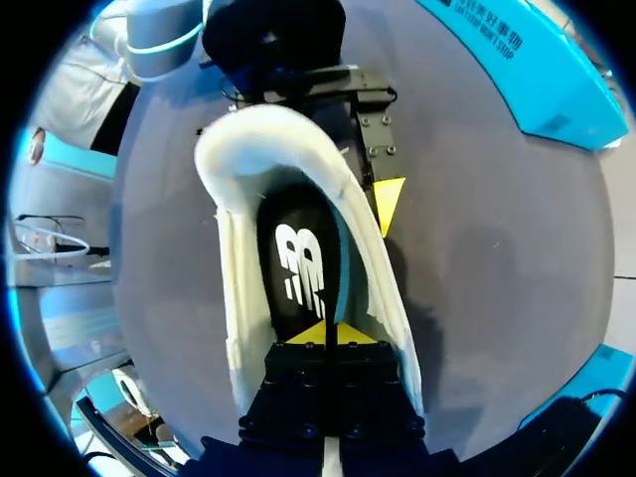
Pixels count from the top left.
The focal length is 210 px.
1. Who's farther from the camera here, the surface at (268, 102) or the surface at (192, 307)?
surface at (192, 307)
2. depth from camera for the surface at (305, 303)
Measure in cm.
11.7
3. What distance separates the surface at (171, 306) from the camera? Measure in cm.
18.4
4. How far is the white logo at (299, 262) from where the picture was taken? Measure in cm.
11.6
